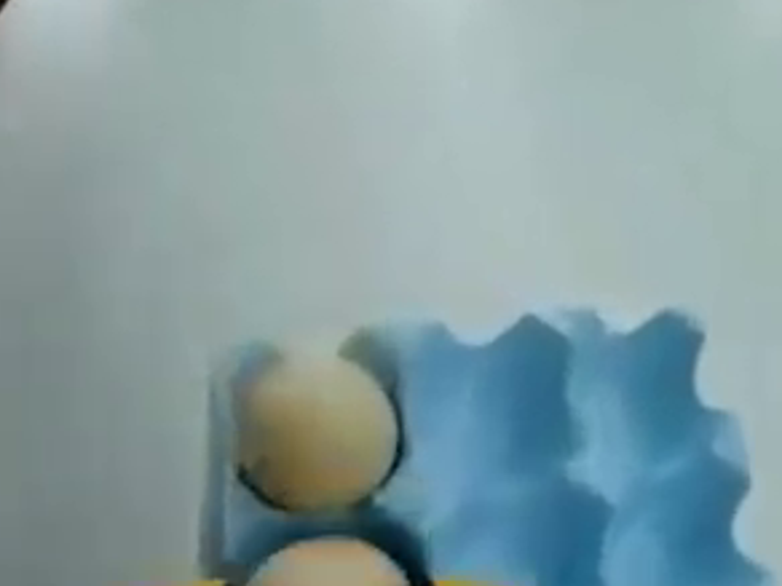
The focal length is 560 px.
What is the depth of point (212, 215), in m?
0.222
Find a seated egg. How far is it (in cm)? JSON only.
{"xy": [317, 429], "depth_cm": 12.4}
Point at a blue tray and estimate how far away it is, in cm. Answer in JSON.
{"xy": [644, 491], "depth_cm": 13.2}
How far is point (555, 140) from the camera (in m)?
0.231
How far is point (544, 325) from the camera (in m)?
0.152
